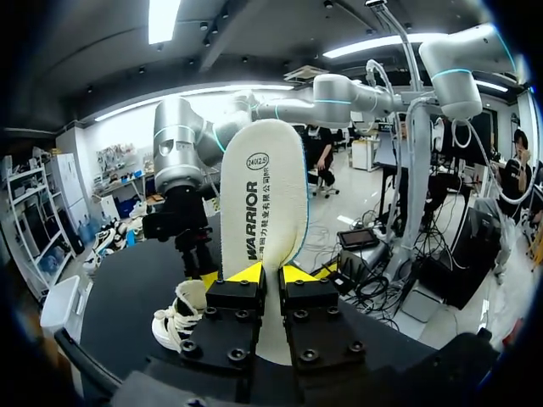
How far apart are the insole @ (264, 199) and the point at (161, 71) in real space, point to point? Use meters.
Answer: It comes to 5.066 m.
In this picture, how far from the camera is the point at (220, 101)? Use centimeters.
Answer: It's about 421.5 cm away.
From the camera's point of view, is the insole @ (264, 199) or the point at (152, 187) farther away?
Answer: The point at (152, 187) is the farther one.
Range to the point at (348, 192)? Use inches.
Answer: Around 110.7 in.
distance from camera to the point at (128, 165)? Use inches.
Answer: It's 134.9 in away.
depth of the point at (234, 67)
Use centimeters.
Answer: I'd estimate 375.1 cm.
